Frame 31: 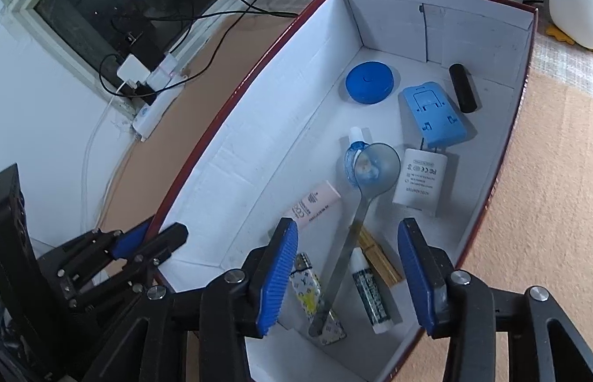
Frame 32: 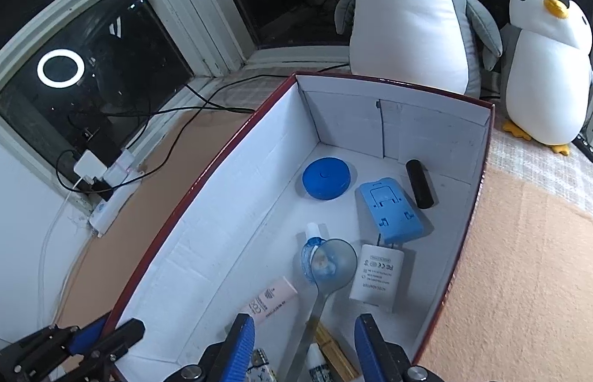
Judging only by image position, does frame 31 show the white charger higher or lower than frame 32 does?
higher
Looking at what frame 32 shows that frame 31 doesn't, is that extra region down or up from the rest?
up
